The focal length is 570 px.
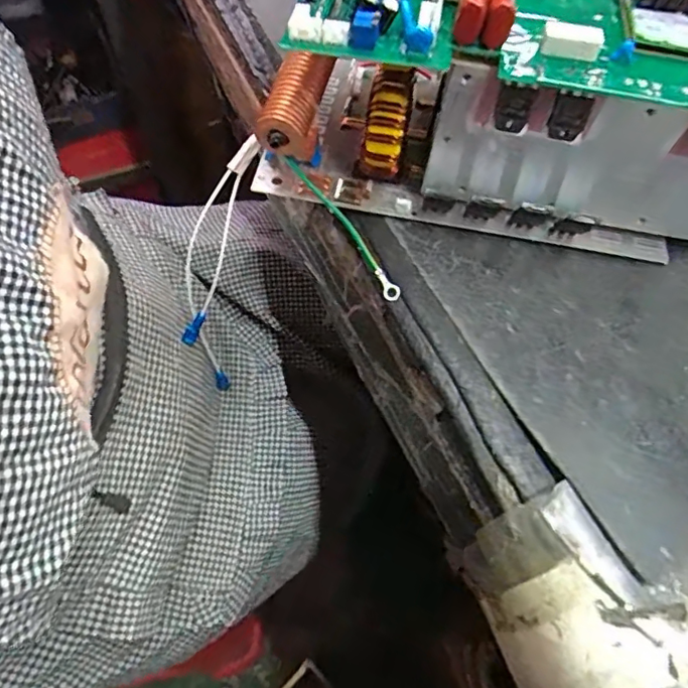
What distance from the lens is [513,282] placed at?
0.291 meters

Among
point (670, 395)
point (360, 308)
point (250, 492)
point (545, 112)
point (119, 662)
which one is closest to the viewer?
point (545, 112)

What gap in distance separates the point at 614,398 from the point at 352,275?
0.471 ft

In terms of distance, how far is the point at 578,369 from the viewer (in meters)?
0.271

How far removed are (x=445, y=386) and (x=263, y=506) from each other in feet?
0.651

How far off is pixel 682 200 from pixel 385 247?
0.146m

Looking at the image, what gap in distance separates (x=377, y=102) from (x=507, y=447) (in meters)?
0.172

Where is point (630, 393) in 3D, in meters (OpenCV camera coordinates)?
(0.132, 0.022, 0.268)

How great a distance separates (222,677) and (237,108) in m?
0.772

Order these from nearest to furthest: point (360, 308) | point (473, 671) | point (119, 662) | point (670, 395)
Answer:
point (670, 395), point (360, 308), point (119, 662), point (473, 671)

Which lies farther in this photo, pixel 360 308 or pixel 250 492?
pixel 250 492

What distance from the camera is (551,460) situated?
24.6 centimetres

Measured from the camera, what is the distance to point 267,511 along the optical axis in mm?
409

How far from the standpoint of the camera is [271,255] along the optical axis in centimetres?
44.8

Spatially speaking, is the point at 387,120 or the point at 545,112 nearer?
the point at 545,112

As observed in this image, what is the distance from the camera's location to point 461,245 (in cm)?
30.1

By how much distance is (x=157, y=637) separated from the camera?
14.17 inches

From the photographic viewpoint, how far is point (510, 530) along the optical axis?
241 millimetres

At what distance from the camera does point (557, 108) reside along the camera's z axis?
0.228 meters

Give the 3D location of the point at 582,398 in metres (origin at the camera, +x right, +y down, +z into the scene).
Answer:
(0.109, 0.024, 0.264)

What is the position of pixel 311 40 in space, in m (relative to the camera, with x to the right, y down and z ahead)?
(-0.013, -0.122, 0.218)

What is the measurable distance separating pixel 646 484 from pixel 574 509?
3.4cm

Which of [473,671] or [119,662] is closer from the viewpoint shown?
[119,662]
